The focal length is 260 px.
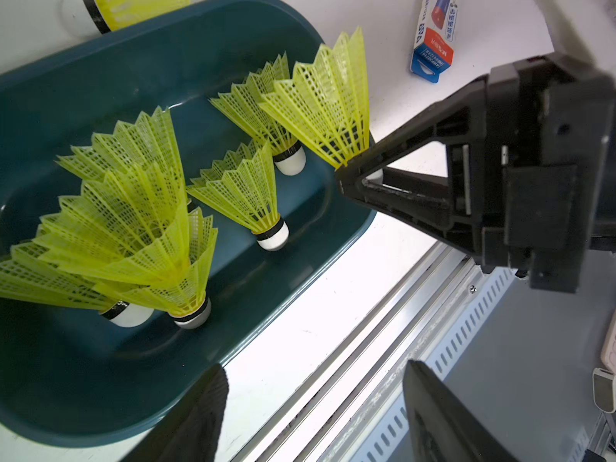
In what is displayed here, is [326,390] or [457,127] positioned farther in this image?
[326,390]

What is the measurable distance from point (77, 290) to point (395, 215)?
0.585 ft

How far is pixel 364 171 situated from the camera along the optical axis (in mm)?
146

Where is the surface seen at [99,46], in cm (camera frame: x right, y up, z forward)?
(-10.0, 8.4, 12.9)

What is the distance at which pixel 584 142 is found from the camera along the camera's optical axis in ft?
0.235

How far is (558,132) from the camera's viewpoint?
7.5 centimetres

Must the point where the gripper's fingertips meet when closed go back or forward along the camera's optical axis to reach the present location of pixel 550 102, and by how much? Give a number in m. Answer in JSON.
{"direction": "back", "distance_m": 0.024}

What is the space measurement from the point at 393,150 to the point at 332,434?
0.257 metres

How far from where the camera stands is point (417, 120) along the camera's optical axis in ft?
0.370

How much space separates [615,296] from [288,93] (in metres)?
0.745

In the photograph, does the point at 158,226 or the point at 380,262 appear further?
the point at 380,262

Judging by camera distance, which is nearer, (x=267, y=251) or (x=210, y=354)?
(x=210, y=354)

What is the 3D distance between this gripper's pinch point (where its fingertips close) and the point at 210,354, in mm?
92

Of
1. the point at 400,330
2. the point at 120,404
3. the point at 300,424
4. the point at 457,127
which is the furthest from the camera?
the point at 400,330

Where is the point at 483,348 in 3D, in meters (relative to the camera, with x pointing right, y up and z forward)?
(0.235, -0.147, 0.336)

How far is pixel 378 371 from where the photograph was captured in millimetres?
274

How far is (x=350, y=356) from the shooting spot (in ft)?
0.857

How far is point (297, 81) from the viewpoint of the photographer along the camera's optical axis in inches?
5.04

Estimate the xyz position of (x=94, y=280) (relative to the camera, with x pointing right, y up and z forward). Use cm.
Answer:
(-11.1, -2.4, 14.0)

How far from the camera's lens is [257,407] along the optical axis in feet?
0.744

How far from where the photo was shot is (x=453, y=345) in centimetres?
31.5

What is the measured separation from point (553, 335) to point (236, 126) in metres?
0.552

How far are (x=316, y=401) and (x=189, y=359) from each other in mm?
138

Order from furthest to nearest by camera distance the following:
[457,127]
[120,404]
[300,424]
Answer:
1. [300,424]
2. [120,404]
3. [457,127]

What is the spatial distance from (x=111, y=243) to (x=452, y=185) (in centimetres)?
17.7

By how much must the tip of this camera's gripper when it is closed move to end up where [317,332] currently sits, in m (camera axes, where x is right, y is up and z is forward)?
(0.005, -0.041, 0.152)

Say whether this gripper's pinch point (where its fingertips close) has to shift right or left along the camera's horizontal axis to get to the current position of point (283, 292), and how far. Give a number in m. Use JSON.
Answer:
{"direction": "left", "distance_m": 0.020}
